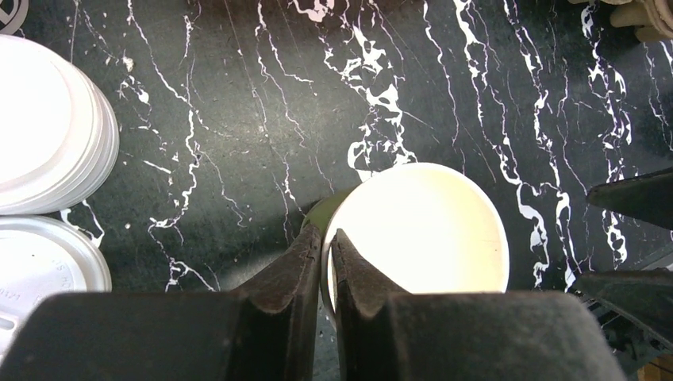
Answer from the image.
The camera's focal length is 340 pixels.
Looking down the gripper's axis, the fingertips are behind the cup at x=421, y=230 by 0.5 in.
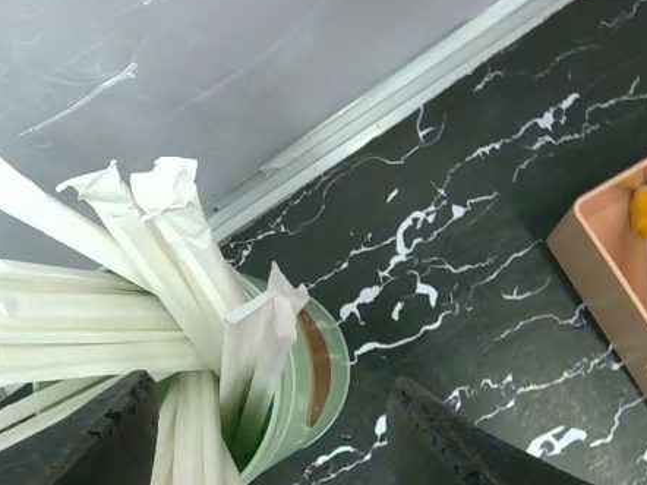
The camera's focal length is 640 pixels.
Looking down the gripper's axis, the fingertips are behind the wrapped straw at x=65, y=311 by 2.1 in.
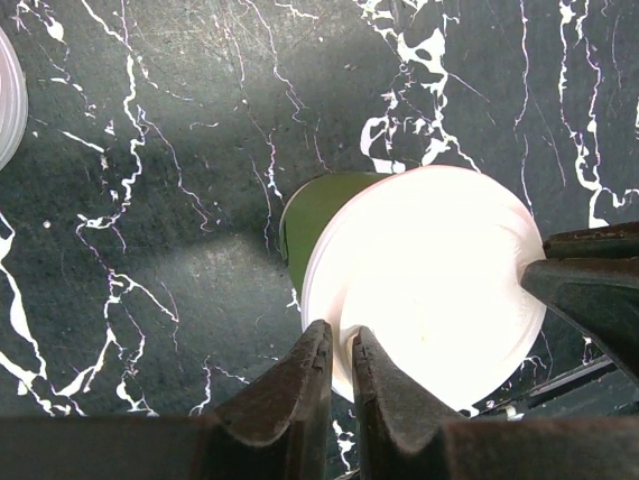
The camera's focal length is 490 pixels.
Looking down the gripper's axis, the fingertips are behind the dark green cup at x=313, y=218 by 2.9 in.
